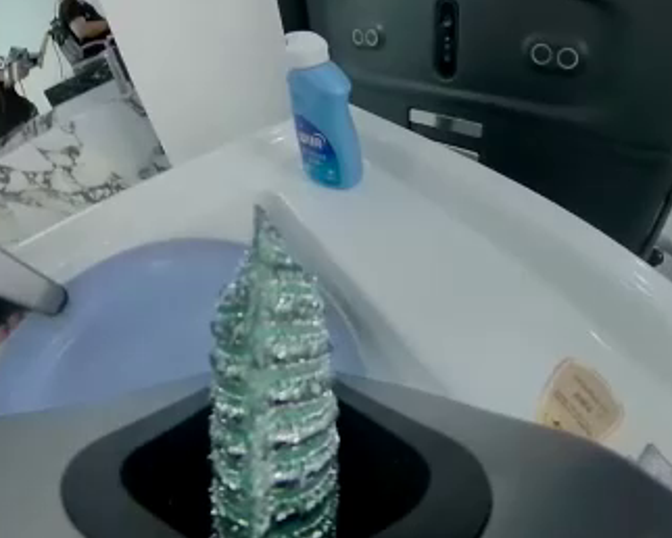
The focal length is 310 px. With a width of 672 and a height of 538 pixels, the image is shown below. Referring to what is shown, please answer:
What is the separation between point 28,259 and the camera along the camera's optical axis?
0.706 ft

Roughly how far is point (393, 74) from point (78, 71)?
5.067ft

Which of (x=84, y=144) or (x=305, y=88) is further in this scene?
(x=84, y=144)

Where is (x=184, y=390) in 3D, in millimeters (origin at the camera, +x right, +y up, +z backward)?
(-44, -38, -86)

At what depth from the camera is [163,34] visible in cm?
30.4

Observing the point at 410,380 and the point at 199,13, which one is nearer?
the point at 410,380

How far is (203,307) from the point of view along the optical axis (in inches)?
8.08

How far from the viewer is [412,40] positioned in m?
0.313

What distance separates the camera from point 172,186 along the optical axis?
257mm

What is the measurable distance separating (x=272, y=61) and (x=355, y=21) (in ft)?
0.475

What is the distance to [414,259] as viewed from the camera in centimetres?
18.8

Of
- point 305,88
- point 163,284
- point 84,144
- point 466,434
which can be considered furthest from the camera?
point 84,144

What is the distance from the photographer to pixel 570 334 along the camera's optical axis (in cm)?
14.0

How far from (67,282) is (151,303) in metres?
0.078

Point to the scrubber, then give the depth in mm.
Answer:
(270, 413), 70 mm

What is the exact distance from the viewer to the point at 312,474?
0.071 metres

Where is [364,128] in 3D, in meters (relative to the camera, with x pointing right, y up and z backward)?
(0.027, 0.120, -0.254)

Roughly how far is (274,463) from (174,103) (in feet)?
1.531
